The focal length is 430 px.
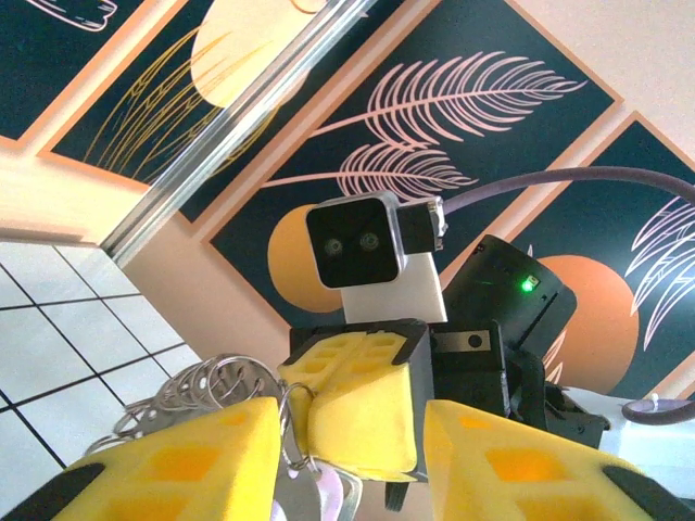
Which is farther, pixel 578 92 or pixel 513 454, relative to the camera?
pixel 578 92

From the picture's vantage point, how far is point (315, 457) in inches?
4.91

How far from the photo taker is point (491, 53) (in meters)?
0.675

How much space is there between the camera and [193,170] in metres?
0.696

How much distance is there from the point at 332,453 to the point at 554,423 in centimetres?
20.0

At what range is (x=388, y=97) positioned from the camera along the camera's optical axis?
69.3 centimetres

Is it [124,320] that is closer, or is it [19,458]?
[19,458]

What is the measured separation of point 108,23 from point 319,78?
35.1cm

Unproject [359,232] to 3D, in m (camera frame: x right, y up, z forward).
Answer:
(0.007, 0.014, 0.200)

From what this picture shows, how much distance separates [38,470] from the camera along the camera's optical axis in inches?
12.57

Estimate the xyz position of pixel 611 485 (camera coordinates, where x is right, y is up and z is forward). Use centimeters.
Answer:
(3.7, -3.1, 5.9)

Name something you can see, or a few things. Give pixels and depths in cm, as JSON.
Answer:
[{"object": "pale lilac key", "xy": [330, 497], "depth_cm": 12.6}]

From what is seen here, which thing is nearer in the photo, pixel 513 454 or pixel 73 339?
pixel 513 454

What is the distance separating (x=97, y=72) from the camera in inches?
17.71

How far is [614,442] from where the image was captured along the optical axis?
26.9 centimetres

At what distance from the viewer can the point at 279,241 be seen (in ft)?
2.336

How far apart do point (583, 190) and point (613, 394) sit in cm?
31.8

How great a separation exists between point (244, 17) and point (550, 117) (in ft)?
1.551
